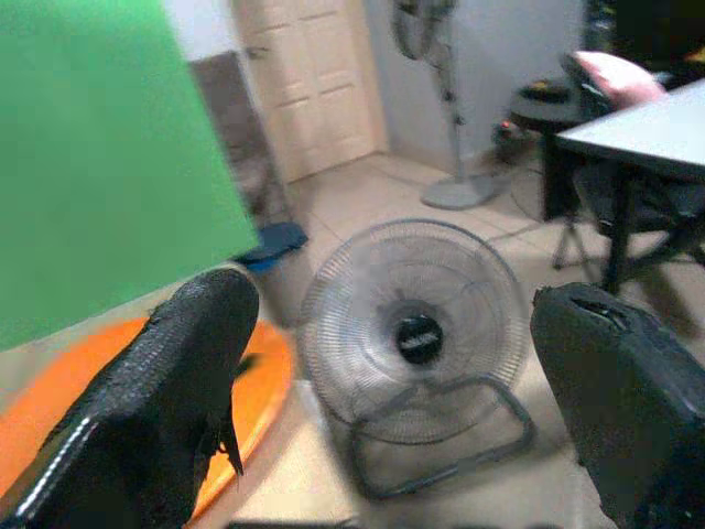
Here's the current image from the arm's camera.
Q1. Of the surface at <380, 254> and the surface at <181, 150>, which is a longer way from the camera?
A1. That's the surface at <380, 254>.

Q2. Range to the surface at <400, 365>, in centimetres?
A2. 85.0 cm.

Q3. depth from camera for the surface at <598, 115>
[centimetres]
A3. The depth is 90.3 cm.

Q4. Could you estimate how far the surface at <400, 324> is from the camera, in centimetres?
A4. Looks like 83.5 cm.

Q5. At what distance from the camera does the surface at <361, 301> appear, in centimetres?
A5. That's 88.8 cm.

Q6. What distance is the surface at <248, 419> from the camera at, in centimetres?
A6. Depth: 27.1 cm.

